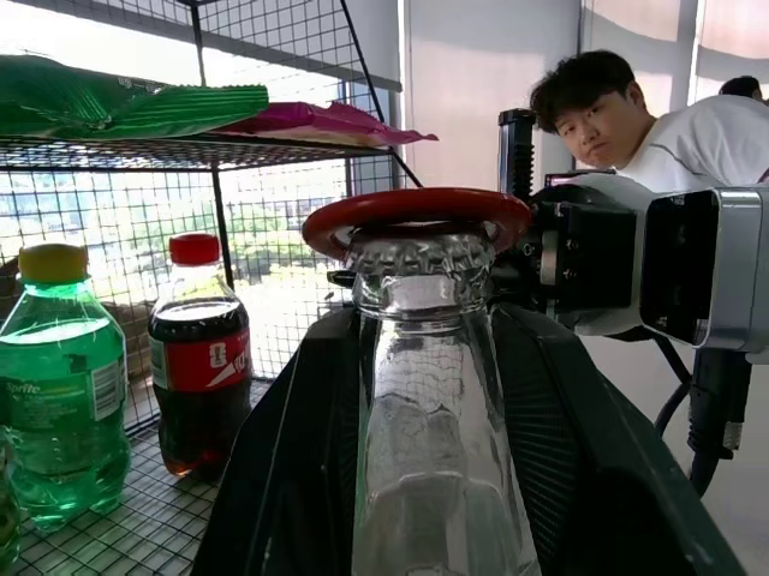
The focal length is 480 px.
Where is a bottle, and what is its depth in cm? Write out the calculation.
Location: (63, 347)
Opposite edges: (56, 244), (68, 519)
Size in the image = √((68 − 56)² + (519 − 244)²) = 275 px
Real size ≈ 15.3 cm
Depth = focal length × real size ÷ size in the image = 480 × 15.3 ÷ 275 = 26.7 cm
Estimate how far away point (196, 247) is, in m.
0.289
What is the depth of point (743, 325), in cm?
11.6
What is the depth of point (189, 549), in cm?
24.9
